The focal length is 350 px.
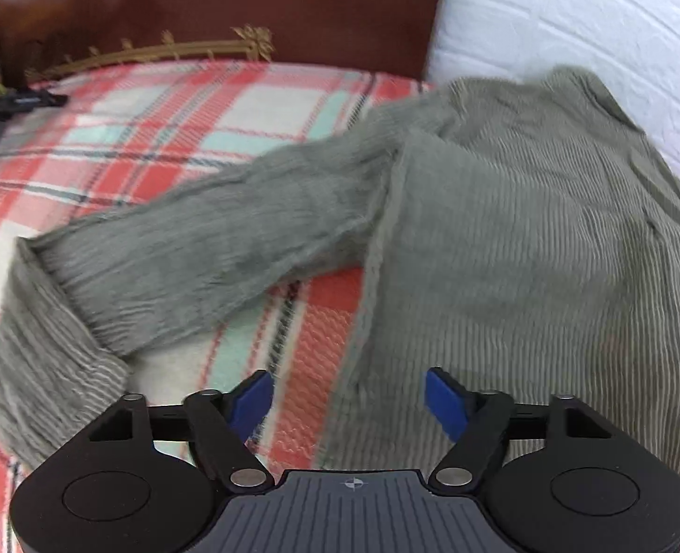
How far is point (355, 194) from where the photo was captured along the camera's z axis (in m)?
0.20

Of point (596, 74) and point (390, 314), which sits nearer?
point (390, 314)

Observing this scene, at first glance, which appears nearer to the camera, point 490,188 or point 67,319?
point 67,319

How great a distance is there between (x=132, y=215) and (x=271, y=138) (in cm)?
12.0

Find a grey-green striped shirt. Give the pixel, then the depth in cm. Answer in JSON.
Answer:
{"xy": [515, 236], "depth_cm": 18.9}

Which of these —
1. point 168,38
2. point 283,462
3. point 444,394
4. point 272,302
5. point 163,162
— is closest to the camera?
point 444,394

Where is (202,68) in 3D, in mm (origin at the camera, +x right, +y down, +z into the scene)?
(-158, -235, 321)

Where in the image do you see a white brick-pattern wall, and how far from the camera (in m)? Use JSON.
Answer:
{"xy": [594, 35], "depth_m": 0.210}

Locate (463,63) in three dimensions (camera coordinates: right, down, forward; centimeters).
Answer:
(12.4, -21.9, 29.3)

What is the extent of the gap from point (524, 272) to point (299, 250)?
4.97 inches

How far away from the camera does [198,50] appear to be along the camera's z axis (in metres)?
0.32

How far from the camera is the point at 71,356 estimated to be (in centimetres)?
14.3

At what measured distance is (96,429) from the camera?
0.202 ft

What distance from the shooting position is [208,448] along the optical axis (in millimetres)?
61

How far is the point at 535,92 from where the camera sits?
25.9cm

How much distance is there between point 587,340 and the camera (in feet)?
0.51

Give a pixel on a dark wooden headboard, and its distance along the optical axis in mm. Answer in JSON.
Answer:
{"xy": [225, 16], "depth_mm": 280}

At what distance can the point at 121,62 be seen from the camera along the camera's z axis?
1.111 ft

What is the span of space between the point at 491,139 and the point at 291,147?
147 millimetres

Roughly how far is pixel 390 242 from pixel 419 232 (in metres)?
0.02
